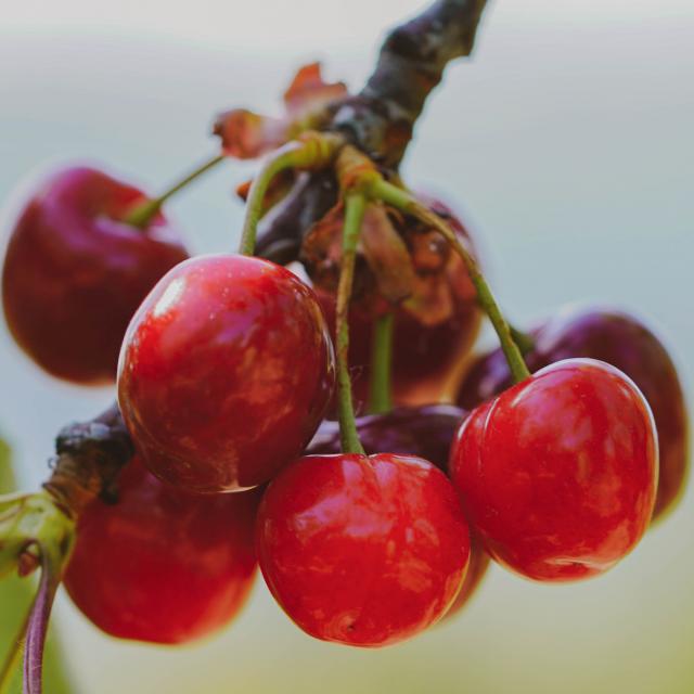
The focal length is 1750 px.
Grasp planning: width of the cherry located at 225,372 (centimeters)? Roughly 2.3cm.
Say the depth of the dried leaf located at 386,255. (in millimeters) Roughly 198mm from the viewpoint.
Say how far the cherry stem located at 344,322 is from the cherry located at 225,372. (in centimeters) Around 1.8cm.
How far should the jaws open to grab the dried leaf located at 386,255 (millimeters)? It measures about 5mm.
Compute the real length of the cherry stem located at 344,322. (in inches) Probably 1.0in.
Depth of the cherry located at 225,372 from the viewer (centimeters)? The camera is 16.2cm from the cherry located at 225,372.
